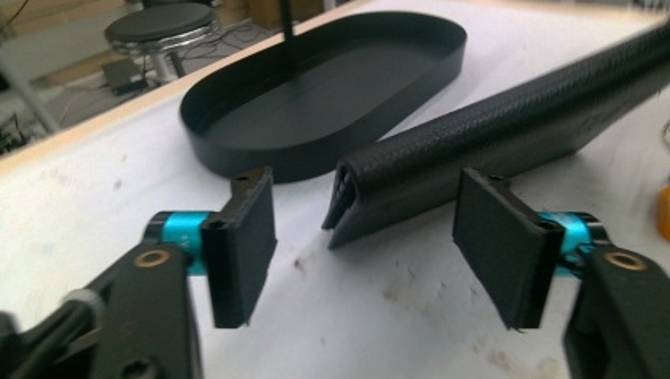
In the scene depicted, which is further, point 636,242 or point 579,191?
point 579,191

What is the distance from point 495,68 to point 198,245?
34.8 centimetres

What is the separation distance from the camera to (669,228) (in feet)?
0.586

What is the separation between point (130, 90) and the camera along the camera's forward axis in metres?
1.864

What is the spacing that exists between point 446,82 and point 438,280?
207mm

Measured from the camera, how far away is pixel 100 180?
0.252 metres

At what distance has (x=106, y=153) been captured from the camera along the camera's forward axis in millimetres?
278

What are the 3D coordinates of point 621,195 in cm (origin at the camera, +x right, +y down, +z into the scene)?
(17.1, 0.3, 20.3)

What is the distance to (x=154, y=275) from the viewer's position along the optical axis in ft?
0.213

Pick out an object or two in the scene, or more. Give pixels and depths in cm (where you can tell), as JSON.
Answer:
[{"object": "tray", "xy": [443, 54]}, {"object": "case", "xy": [504, 138], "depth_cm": 12.5}]

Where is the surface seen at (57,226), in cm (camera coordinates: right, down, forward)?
(-17.9, 2.4, 21.9)

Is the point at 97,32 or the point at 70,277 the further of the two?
the point at 97,32

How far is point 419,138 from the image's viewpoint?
0.405 ft

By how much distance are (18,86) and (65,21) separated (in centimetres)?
43.2

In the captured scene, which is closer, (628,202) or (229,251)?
(229,251)

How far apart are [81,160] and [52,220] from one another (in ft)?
0.225

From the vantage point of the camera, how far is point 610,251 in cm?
7.0

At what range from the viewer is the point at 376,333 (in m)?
0.153
